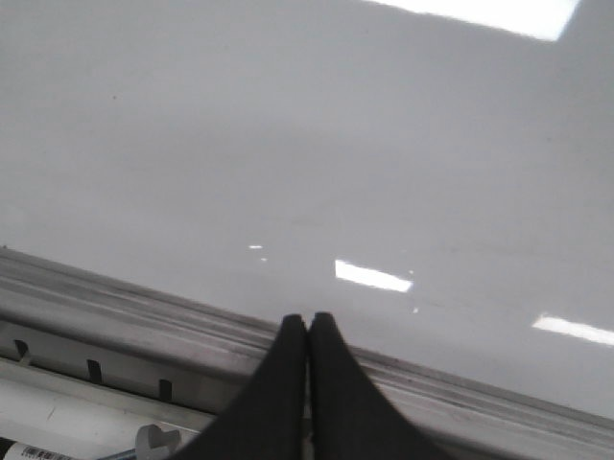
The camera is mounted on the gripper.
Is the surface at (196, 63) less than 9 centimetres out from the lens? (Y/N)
N
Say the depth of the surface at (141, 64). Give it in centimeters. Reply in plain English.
I'd estimate 15.2 centimetres.
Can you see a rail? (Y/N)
Y
